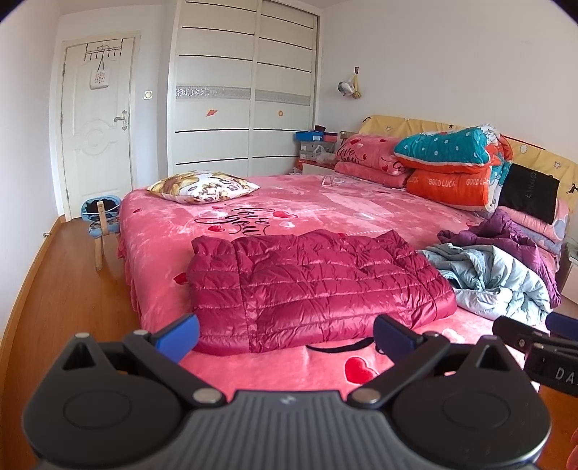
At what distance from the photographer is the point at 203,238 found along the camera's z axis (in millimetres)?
557

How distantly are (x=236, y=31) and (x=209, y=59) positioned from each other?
442 mm

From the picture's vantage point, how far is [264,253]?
540 mm

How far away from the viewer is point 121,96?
2123mm

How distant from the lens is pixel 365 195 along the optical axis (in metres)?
1.402

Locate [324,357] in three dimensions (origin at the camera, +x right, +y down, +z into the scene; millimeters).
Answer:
(52, 154, 387)

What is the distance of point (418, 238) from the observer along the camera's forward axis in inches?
34.57

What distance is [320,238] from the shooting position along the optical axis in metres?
0.602

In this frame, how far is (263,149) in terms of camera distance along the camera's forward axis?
2801 millimetres

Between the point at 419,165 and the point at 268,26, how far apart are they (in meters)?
2.275

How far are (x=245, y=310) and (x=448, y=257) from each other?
538mm

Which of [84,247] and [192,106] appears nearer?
[84,247]

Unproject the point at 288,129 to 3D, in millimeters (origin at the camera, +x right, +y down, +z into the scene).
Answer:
(-25, -1423, 2843)

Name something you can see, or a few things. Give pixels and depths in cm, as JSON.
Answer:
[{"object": "pink bed", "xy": [289, 369], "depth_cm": 36.1}, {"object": "small stool", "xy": [99, 231], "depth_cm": 133.4}, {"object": "patterned pillow", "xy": [202, 186], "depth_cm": 98.9}]

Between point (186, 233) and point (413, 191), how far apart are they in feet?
4.565

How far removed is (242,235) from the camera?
778mm

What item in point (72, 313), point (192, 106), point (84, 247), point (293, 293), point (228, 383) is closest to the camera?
point (228, 383)

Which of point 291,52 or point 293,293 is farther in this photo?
point 291,52
